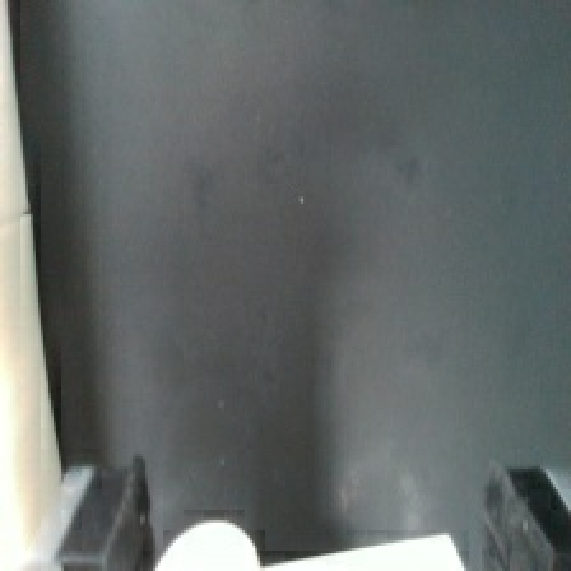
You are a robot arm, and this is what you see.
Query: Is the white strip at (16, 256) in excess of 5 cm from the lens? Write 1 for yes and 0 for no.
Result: 1
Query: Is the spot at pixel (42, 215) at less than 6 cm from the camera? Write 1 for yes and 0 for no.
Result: 0
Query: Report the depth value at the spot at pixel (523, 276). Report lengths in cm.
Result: 14.4 cm.
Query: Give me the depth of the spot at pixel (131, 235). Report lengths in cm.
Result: 12.6 cm.
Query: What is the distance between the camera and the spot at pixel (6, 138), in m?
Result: 0.111 m.
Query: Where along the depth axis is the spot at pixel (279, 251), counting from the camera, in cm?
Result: 13.2 cm.
